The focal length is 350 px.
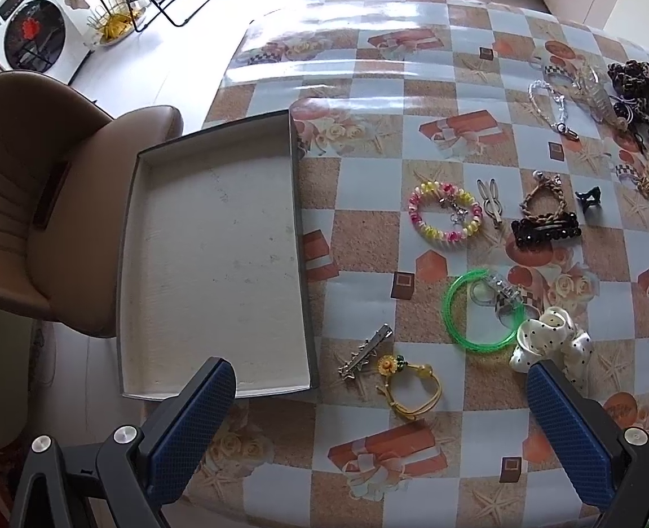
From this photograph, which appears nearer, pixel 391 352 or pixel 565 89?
pixel 391 352

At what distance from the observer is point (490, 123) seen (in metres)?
0.351

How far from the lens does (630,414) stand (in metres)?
0.228

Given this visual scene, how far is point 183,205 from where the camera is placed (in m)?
0.383

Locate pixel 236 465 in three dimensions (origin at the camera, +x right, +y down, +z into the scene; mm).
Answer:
(-92, 192, 290)

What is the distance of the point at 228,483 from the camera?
0.284 m

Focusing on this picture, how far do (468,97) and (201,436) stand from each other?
0.431 meters

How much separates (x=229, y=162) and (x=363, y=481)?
363mm

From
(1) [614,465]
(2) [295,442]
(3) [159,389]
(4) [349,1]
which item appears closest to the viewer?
(1) [614,465]

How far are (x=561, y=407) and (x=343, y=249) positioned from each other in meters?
0.271

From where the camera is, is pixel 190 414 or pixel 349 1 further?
pixel 349 1

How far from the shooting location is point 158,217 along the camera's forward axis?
1.271ft

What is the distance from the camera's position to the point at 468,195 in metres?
0.324

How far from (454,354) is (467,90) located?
0.318 metres

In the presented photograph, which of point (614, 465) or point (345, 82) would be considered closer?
point (614, 465)

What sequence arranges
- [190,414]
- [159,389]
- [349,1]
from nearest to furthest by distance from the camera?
1. [190,414]
2. [159,389]
3. [349,1]

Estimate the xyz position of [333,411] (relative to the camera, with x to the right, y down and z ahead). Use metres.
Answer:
(0.005, 0.133, 0.295)

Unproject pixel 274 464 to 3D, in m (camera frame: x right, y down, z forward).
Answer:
(-0.053, 0.186, 0.285)

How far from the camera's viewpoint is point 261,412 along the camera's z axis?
1.002ft

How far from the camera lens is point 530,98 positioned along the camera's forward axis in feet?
1.151

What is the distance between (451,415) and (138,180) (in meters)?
0.430

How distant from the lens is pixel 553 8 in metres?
0.961

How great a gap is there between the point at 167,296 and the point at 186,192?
0.124 meters
